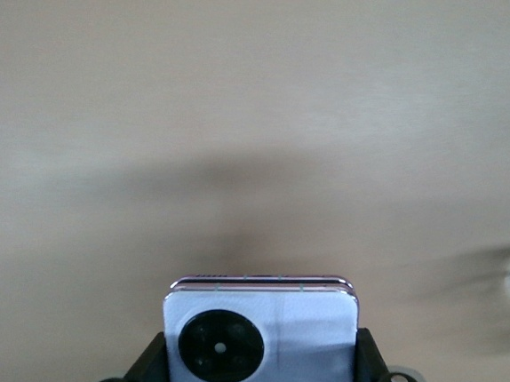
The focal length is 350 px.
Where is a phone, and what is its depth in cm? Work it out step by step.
Position in the image: (261, 346)
Edges: (167, 350), (354, 350)
Apparent span = 354 - 167 = 187 px
True span ≈ 7.0 cm
Distance from the camera = focal length · true span / apparent span = 350 · 7.0 / 187 = 13.1 cm
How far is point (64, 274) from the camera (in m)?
0.310
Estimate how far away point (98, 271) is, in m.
0.308
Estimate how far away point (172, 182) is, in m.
0.291
